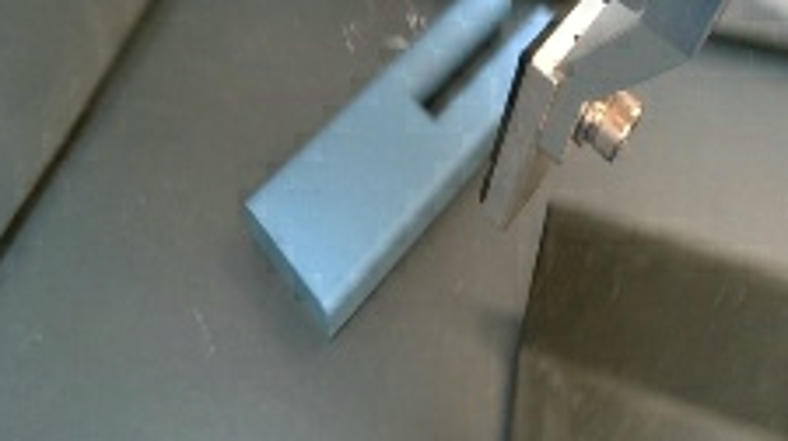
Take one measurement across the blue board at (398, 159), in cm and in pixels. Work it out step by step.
Actual size ≈ 16.4 cm
Edge pixels: (284, 273), (547, 11)
Apparent size = √((547 - 284)² + (273 - 11)²) = 371 px
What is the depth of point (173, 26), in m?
0.290
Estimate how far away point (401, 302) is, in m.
0.211
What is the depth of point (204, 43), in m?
0.283
